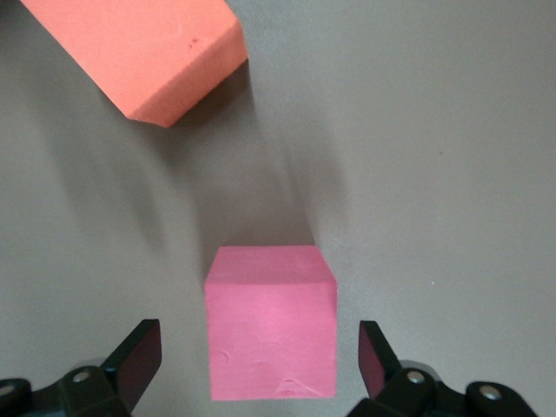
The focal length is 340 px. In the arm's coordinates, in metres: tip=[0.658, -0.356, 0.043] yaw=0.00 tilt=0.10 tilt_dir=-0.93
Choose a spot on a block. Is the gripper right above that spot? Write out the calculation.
Block: at (271, 295)
Spot straight below the gripper: (259, 339)
Gap right in the picture ≈ 0.006 m
Gap up in the picture ≈ 0.027 m
Picture right, in the arm's axes = (cos(yaw), sin(yaw)) = (cos(0.00), sin(0.00)) = (1.000, 0.000)
Picture up, in the arm's axes = (-sin(yaw), cos(yaw)) = (0.000, 1.000)
Move = gap right · picture right + gap up · picture up = 0.006 · (1.000, 0.000) + 0.027 · (0.000, 1.000) = (0.006, 0.027) m
Goal = tip + move = (0.658, -0.356) + (0.006, 0.027) = (0.664, -0.329) m
Distance to move = √(0.006² + 0.027²) = 0.028 m
Lined up (within 0.02 m)? 0.028 ≥ 0.02, so no
